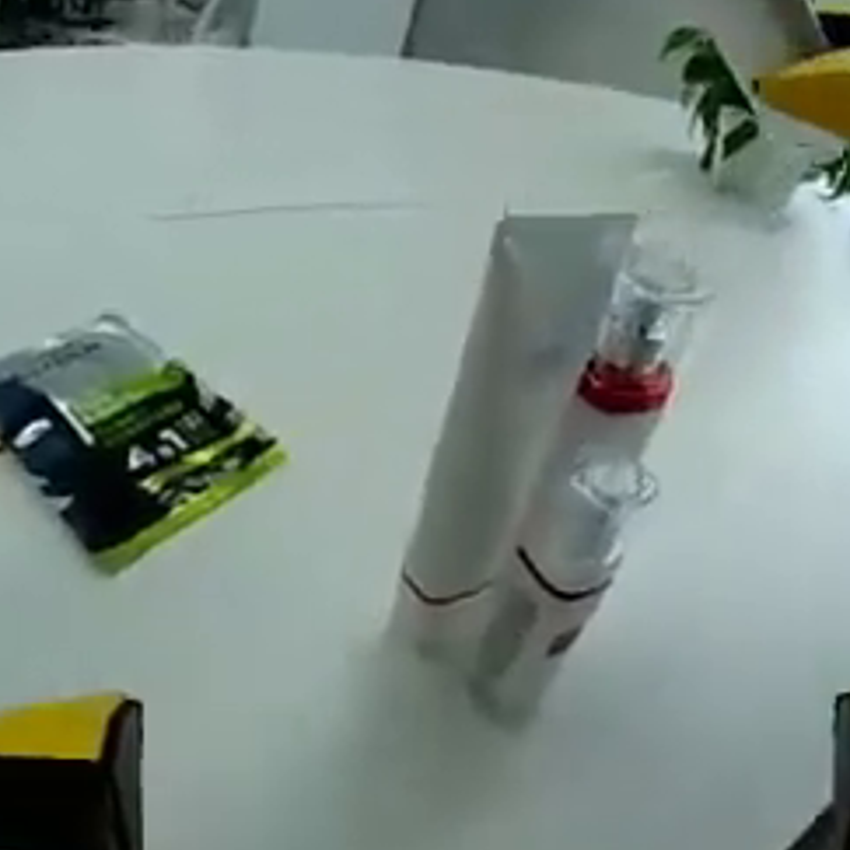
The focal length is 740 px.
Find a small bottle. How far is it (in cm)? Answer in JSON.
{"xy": [561, 575], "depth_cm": 23.2}
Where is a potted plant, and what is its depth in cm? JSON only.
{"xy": [739, 159], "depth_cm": 102.7}
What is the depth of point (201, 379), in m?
0.396
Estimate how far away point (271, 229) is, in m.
0.566
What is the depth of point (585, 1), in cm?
297.9
